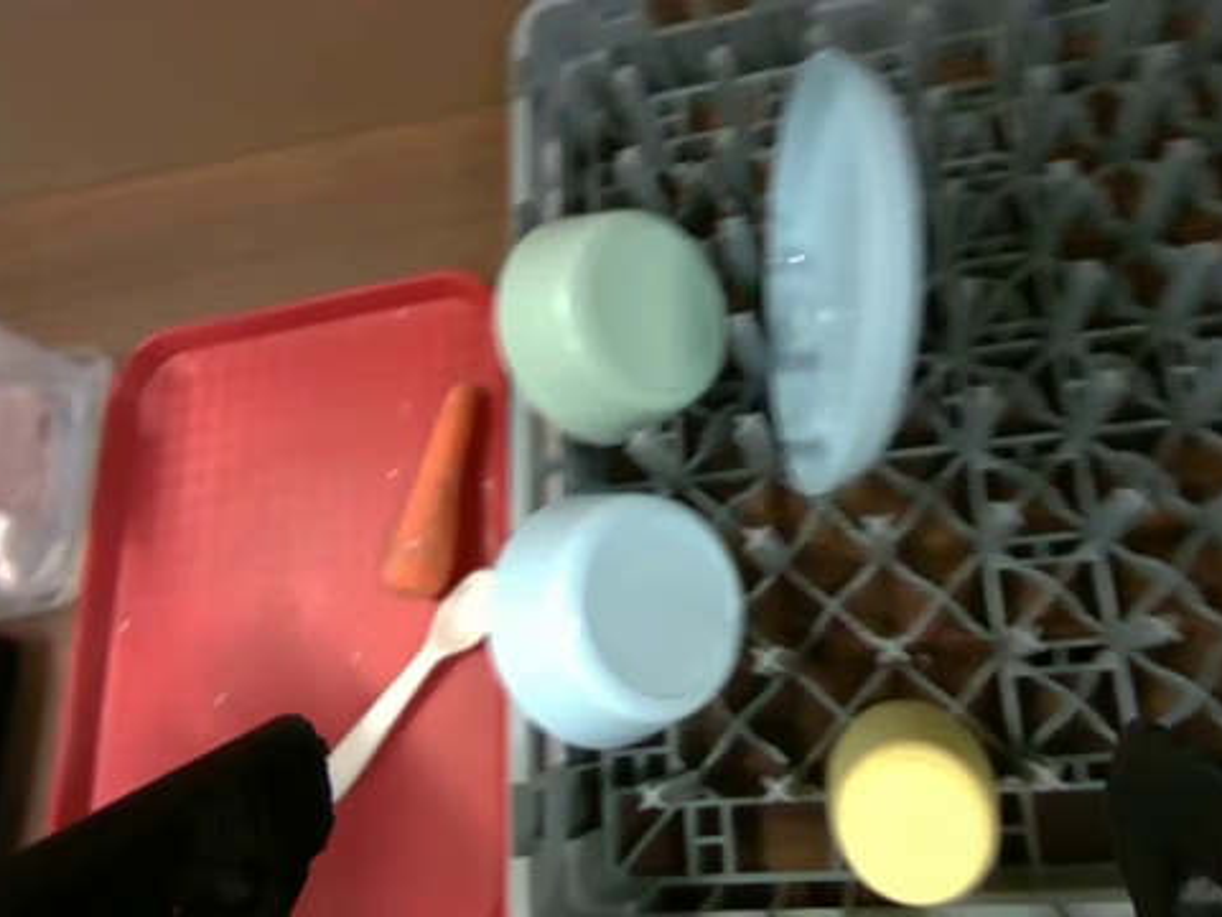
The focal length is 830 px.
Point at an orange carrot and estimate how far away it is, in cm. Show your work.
Position in the image: (421, 559)
Edge pixels: (409, 595), (476, 392)
Apparent size = √((476 - 409)² + (595 - 392)²) = 214 px
Real size ≈ 12.8 cm
Distance = focal length × real size / apparent size = 830 × 12.8 / 214 = 49.6 cm
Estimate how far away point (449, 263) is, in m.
0.55
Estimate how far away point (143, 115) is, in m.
0.58
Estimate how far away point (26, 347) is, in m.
0.54
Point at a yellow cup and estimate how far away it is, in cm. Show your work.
Position in the image: (912, 775)
Edge pixels: (830, 810), (997, 796)
Apparent size = √((997 - 830)² + (810 - 796)²) = 168 px
Real size ≈ 6.1 cm
Distance = focal length × real size / apparent size = 830 × 6.1 / 168 = 30.1 cm
